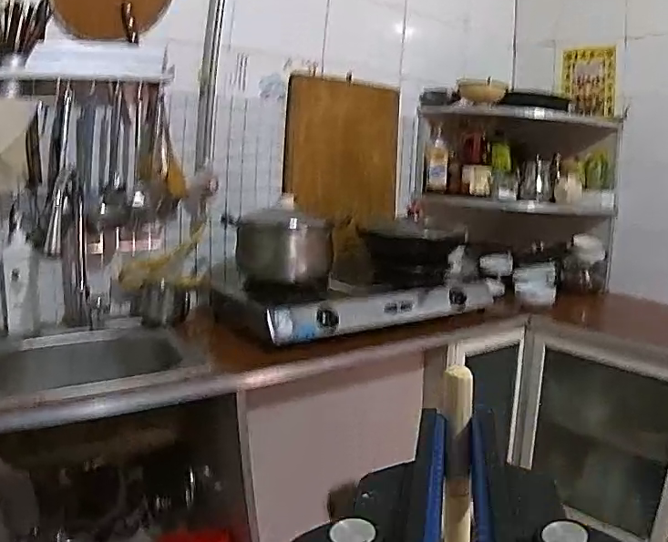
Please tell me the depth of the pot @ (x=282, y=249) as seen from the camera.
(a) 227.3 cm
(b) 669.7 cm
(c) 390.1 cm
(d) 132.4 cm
(d)
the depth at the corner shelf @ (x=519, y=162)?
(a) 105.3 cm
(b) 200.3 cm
(b)
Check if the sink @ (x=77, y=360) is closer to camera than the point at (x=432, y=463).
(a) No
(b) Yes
(a)
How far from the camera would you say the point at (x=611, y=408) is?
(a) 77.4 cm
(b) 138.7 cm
(b)
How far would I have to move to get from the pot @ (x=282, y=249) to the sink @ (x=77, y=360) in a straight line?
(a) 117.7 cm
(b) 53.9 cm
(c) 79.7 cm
(b)
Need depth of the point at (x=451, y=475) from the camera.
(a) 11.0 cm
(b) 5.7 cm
(a)
